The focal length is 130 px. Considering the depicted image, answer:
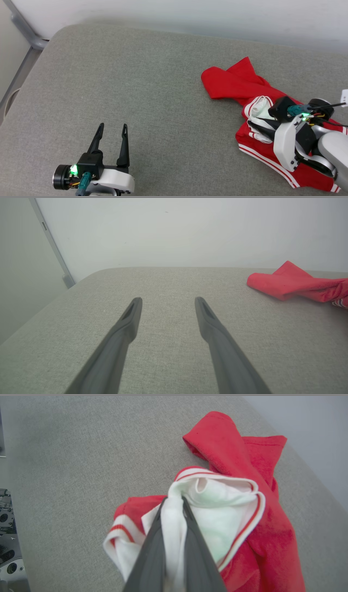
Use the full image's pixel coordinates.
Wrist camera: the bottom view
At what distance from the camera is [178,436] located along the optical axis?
22.5 centimetres

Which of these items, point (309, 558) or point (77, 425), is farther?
point (77, 425)

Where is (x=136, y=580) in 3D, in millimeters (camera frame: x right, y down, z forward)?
(-14, 34, 51)

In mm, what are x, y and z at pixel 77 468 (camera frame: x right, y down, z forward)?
(-144, -36, 198)

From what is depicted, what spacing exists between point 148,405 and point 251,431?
0.207 m

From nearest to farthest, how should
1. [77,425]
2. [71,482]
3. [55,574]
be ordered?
[55,574], [71,482], [77,425]

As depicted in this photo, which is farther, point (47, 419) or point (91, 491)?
point (47, 419)

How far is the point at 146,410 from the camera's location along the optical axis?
0.240 metres

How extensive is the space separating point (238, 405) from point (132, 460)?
10.55 inches

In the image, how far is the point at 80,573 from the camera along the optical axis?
0.158 m

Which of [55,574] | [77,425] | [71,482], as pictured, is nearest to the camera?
[55,574]

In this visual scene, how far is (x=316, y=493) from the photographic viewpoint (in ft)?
0.751

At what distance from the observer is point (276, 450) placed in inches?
7.44

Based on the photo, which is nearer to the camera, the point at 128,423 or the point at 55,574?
the point at 55,574

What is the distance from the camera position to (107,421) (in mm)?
225

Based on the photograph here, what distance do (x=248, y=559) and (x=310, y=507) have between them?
17.0cm

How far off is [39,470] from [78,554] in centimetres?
14.9

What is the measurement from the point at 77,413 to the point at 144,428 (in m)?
0.125

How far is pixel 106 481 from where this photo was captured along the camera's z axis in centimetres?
19.1

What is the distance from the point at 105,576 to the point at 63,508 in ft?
0.358

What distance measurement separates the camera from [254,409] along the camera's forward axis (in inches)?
11.66

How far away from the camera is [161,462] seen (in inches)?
8.05

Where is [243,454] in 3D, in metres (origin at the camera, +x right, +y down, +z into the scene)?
(0.096, -0.051, 0.179)
